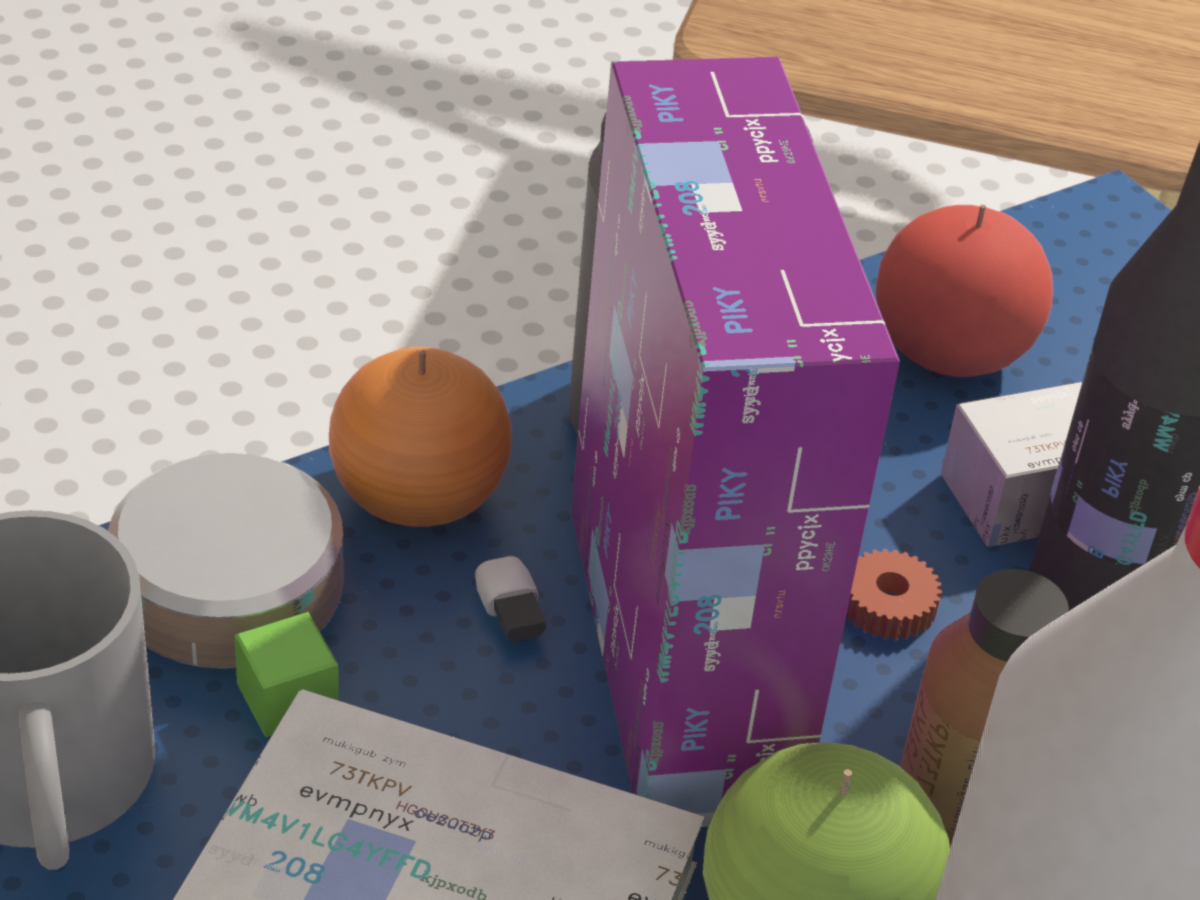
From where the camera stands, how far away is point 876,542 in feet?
2.94

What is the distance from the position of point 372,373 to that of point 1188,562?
438mm

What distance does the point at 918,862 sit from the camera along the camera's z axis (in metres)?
0.70

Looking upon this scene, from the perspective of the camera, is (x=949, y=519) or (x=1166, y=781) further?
(x=949, y=519)

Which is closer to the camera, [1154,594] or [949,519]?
[1154,594]

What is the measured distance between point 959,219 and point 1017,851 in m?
0.47

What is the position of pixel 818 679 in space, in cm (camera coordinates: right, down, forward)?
(7.1, 7.5, 74.2)

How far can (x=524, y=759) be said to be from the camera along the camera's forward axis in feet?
2.63

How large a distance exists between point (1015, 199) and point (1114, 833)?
2031 millimetres

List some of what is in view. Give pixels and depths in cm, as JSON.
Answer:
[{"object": "can", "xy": [229, 552], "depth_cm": 81.9}, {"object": "box", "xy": [722, 423], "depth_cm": 65.7}]

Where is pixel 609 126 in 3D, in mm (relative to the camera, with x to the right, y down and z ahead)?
(3, -109, 766)

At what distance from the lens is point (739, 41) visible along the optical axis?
1.80 meters

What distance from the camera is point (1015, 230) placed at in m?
0.95

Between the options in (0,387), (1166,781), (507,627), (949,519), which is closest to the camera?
(1166,781)

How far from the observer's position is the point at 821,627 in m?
0.72

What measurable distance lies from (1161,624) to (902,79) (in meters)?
1.34

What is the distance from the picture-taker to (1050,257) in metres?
1.04

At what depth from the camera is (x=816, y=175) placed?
28.17 inches
